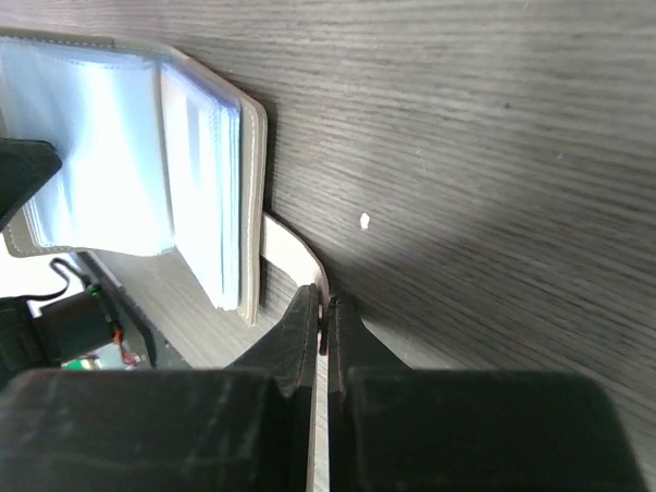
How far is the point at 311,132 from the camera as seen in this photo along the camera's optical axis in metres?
0.133

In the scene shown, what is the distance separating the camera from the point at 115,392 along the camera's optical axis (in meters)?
0.034

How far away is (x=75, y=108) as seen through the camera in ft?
0.579

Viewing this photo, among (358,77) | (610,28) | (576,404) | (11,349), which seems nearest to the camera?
(576,404)

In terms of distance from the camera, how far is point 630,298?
80 millimetres

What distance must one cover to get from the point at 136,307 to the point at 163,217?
23.9 cm

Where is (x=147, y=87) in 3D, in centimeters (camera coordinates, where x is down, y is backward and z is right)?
(-6.5, -17.4, -7.4)

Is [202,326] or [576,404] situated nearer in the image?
[576,404]

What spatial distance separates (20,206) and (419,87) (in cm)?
17.4

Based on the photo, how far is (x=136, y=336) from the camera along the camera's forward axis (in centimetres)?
40.9

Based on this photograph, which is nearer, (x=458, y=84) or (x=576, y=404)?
(x=576, y=404)

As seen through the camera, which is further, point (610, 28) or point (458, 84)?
point (458, 84)

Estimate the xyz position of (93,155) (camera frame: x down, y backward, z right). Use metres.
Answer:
(-0.040, -0.187, -0.103)

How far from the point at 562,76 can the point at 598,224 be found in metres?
0.028

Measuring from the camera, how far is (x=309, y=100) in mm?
130

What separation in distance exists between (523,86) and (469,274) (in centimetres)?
4.6

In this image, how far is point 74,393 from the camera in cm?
3.3

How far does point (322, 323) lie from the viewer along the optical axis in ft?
0.351

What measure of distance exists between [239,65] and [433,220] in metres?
0.091

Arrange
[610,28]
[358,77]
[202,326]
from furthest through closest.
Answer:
[202,326]
[358,77]
[610,28]

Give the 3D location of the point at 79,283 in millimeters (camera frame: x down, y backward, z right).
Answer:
(47, -527, -308)

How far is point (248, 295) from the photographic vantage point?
7.38 inches

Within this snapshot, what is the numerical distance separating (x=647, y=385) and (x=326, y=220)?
9.5cm
